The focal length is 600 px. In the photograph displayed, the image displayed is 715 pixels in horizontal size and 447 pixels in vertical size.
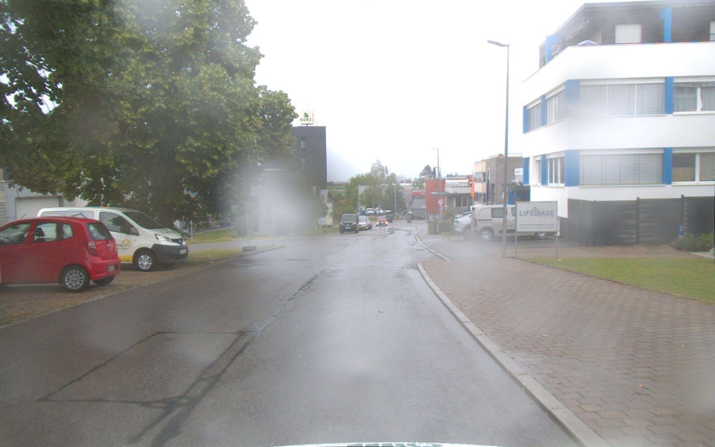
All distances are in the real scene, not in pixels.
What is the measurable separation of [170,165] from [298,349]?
45.7 ft

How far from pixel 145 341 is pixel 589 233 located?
22.8 metres

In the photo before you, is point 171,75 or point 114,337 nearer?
point 114,337

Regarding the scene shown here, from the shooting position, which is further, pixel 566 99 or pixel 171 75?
pixel 566 99

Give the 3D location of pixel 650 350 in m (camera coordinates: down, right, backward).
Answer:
(1.36, 3.14, -6.57)

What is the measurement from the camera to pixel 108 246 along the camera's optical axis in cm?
1326

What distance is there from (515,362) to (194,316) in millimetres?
5064

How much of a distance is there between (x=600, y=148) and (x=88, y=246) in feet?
79.8

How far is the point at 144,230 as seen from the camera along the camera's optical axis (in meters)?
17.5

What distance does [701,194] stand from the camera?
1141 inches

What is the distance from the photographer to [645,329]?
774cm

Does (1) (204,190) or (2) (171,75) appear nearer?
(2) (171,75)

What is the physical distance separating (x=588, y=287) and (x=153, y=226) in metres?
12.6

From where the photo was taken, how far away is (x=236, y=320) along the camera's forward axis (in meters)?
9.06

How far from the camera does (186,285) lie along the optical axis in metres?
13.4

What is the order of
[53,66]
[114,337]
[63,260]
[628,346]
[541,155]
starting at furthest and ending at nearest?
[541,155]
[63,260]
[53,66]
[114,337]
[628,346]

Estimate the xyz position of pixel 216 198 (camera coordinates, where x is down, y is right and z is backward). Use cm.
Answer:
(-69, -504, -2069)

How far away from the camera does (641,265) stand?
18013 millimetres

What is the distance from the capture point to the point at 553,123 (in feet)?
105

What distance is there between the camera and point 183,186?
2284cm

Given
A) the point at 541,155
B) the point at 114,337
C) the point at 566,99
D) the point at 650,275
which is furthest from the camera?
the point at 541,155

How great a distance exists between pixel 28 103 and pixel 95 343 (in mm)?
5448

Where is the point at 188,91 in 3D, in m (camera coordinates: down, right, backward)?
(-3.37, -4.80, -16.55)
